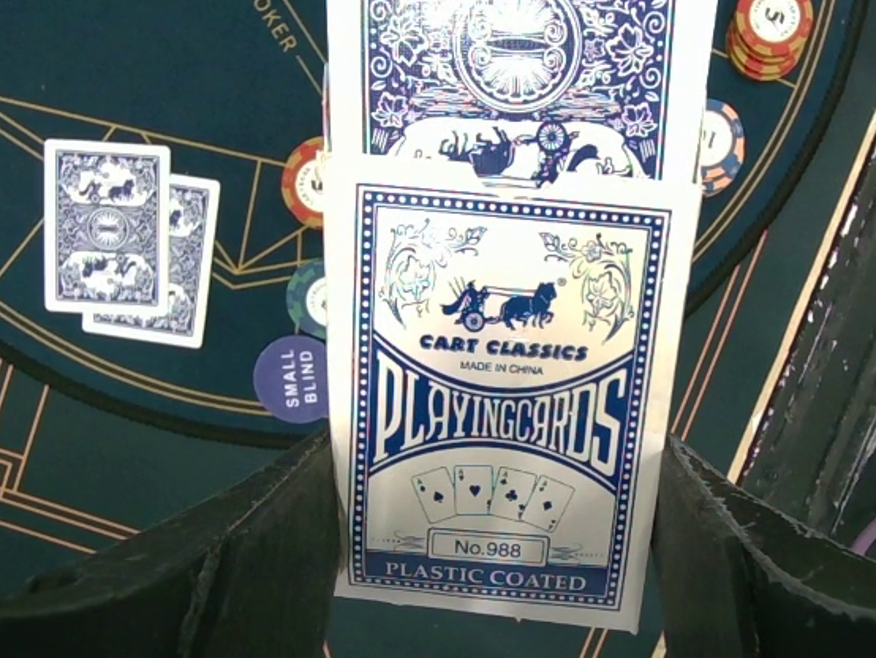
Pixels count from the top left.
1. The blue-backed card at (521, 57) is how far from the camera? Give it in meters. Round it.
The camera is 0.11 meters from the blue-backed card at (521, 57).
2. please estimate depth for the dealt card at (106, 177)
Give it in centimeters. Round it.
Roughly 35 centimeters.
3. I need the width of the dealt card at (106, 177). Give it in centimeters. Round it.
About 6 centimeters, judging by the image.
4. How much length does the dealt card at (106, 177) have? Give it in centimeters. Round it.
Roughly 9 centimeters.
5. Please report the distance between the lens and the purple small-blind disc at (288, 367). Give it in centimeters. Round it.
Approximately 36 centimeters.
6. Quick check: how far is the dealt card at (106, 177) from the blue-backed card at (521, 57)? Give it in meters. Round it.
Just about 0.32 meters.
